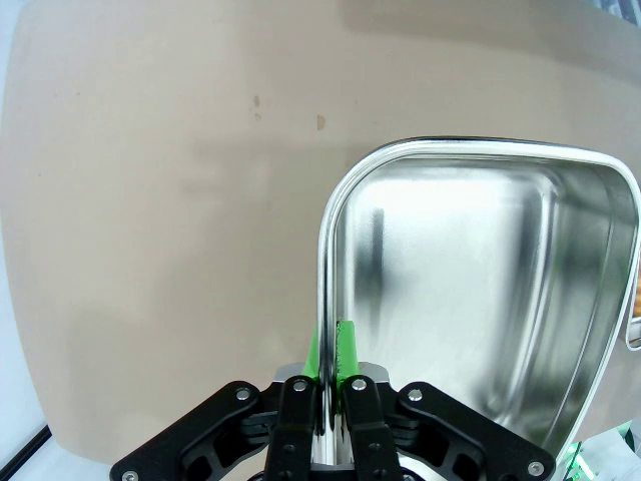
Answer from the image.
Operator: Let me know the depth of the surface at (455, 119).
A: 11.9 inches B: 21.3 inches
Robot: A
Operator: please estimate depth for the surface at (135, 75)
A: 31.2 inches B: 11.3 inches C: 6.8 inches D: 18.7 inches
Robot: B
Operator: how far is it the surface at (185, 273) to the surface at (173, 357)
A: 5.8 inches B: 3.6 inches
Robot: B
Operator: What's the depth of the surface at (114, 195) in this frame?
A: 21.2 inches B: 37.5 inches C: 66.2 inches D: 12.0 inches
Robot: D
Operator: How far does the camera sit from the surface at (185, 273)?
A: 27.0 inches B: 5.9 inches C: 57.7 inches D: 12.6 inches
Robot: D
Operator: What's the distance to the surface at (288, 55) from the camera position?
A: 8.0 inches B: 11.4 inches
Robot: B
Operator: As seen in the photo, which lies farther from the camera: the surface at (173, 357) or the surface at (144, 96)?
A: the surface at (144, 96) B: the surface at (173, 357)
Robot: B
